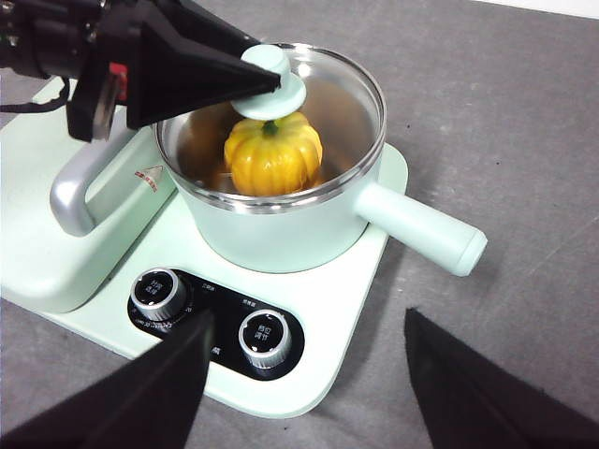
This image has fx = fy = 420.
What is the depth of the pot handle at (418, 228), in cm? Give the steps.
Physical size ≈ 8.3 cm
Opposite edges: (358, 198), (478, 258)
Apparent size = √((478 - 358)² + (258 - 198)²) = 134 px
Distance = focal length × physical size / apparent size = 420 × 8.3 / 134 = 26.0 cm
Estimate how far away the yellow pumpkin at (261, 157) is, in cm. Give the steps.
Physical size ≈ 7.9 cm
Opposite edges: (225, 162), (321, 149)
Apparent size = √((321 - 225)² + (162 - 149)²) = 97 px
Distance = focal length × physical size / apparent size = 420 × 7.9 / 97 = 34.2 cm
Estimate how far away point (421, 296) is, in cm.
36.5
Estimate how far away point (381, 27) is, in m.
0.607
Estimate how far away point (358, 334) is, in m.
0.348
